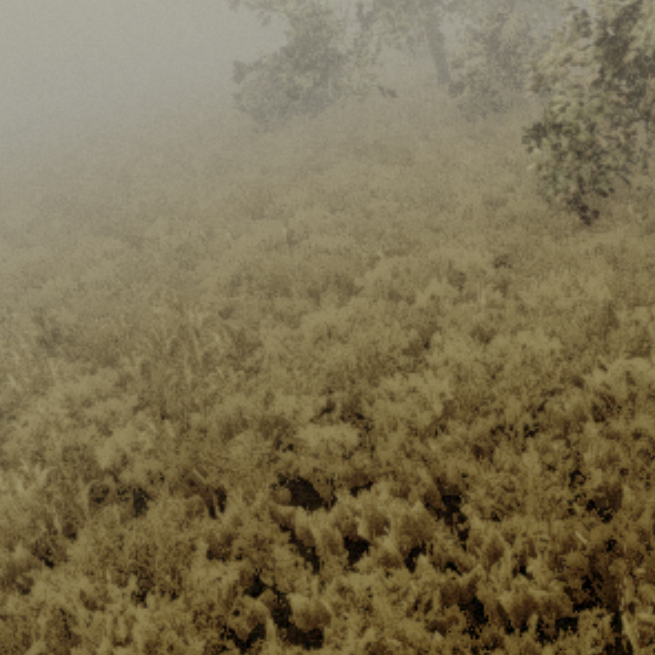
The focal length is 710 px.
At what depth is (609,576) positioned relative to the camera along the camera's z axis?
14.3 ft

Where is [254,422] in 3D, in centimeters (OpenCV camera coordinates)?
(-68, 89, 683)

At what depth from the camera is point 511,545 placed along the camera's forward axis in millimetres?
4966

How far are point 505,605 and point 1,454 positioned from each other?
5.48m

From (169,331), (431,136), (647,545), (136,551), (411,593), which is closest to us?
(411,593)

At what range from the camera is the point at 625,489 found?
15.4ft

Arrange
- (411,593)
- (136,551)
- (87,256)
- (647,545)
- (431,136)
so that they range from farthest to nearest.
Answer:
(431,136) → (87,256) → (136,551) → (647,545) → (411,593)

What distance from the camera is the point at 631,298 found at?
22.6ft

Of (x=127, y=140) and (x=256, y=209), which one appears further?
(x=127, y=140)

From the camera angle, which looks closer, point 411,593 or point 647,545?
point 411,593

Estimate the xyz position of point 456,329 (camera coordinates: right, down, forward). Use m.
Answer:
(1.42, 0.01, 7.73)

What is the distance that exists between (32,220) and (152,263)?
22.6 feet

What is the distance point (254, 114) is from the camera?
954 inches

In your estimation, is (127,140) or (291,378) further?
(127,140)

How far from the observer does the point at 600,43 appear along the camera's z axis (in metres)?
9.03

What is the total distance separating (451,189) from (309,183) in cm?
311

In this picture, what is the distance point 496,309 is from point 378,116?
1410 cm

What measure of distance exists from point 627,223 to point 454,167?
4486 mm

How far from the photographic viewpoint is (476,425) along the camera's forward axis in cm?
630

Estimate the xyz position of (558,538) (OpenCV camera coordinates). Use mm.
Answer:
(1502, 1354, 4644)

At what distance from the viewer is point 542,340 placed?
20.8 feet

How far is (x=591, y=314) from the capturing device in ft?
23.4
